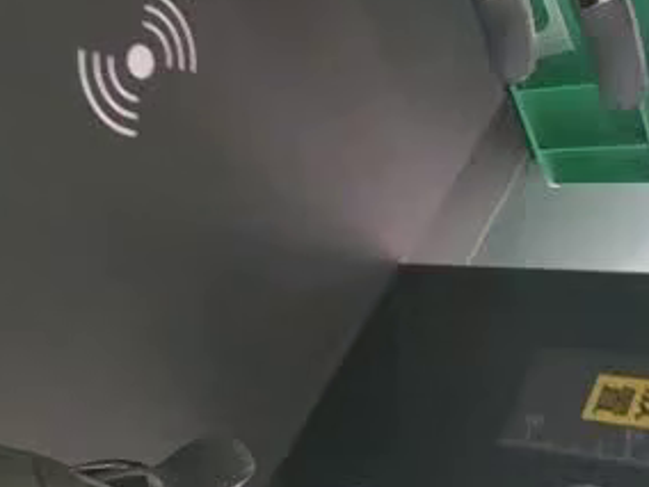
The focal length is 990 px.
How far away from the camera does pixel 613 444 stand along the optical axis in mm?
335

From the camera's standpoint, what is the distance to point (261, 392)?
39.4 cm

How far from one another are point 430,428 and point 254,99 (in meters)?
0.147

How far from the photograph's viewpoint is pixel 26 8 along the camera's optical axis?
31.4 centimetres

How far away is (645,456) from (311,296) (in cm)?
15.4

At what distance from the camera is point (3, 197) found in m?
0.308

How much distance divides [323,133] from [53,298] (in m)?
0.153

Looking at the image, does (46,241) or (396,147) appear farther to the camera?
(396,147)

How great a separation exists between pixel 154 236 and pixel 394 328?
0.126 meters

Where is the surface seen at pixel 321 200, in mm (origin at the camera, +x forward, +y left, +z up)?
(425, 1, 18)

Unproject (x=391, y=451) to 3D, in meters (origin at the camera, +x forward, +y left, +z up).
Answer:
(0.379, -0.026, -0.081)

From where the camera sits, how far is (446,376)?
0.395 meters

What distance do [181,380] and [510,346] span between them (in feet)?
0.427

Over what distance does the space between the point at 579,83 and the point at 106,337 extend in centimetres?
35.6

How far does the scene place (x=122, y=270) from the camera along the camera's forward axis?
34.2 cm

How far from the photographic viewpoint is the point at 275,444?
39.8 centimetres

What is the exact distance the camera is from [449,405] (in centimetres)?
38.3

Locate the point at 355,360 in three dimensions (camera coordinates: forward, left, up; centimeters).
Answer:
(42.9, -1.4, -5.1)

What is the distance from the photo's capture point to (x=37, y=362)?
0.316 m
